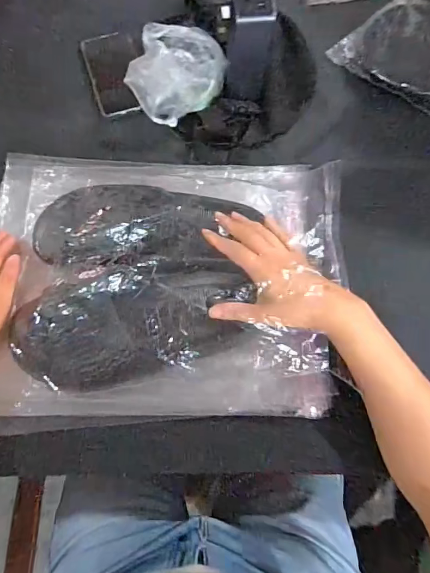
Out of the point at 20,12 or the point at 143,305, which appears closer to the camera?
the point at 143,305

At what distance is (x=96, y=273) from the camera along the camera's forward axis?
1.320 feet

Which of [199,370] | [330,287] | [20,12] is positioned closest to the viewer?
[330,287]

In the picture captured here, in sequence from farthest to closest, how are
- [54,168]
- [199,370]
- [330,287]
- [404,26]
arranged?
[404,26] → [54,168] → [199,370] → [330,287]

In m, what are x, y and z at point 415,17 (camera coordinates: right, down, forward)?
(0.264, -0.363, 0.545)

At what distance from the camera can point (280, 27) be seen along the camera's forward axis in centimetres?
59.8

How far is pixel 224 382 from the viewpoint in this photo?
426 mm

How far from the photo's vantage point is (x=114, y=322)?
410mm

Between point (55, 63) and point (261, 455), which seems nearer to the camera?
point (261, 455)

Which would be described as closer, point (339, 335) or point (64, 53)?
point (339, 335)

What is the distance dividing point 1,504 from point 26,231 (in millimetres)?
937

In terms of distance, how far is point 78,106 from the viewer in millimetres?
990

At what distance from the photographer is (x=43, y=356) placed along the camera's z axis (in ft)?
1.268

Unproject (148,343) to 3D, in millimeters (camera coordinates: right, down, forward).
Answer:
(-75, 61, 421)

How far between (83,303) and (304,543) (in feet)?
1.369

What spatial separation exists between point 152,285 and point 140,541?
0.336 meters

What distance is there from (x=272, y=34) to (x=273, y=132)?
7.59 inches

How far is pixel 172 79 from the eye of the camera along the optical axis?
45.7cm

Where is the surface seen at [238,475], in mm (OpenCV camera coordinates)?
(28, 263, 566)

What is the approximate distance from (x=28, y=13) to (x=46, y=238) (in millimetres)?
779

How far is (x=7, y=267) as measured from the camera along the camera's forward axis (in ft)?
1.349

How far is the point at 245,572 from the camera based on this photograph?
48.7 centimetres

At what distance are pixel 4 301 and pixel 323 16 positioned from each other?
0.632 meters
